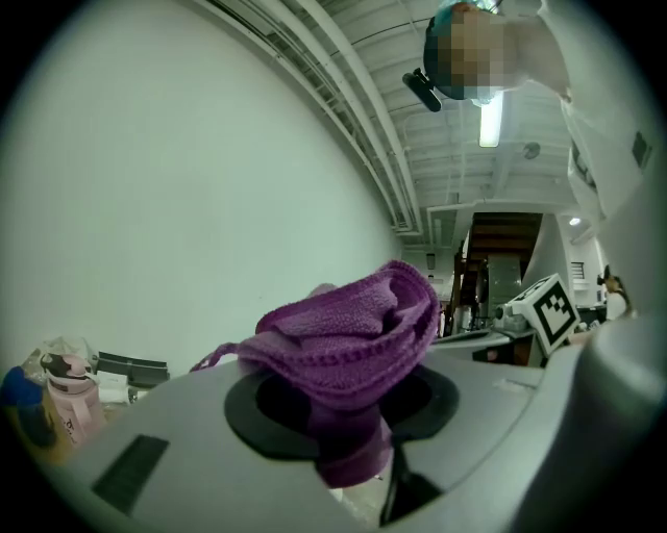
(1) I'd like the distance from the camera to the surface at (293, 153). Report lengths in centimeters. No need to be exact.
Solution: 91 cm
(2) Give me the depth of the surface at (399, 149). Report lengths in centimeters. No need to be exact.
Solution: 124 cm
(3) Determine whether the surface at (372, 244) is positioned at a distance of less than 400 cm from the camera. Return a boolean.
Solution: true
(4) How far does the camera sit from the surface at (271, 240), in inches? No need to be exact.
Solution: 33 in
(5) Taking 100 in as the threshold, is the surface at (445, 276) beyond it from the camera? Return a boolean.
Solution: true
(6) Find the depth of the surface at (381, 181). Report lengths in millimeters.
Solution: 1813 mm
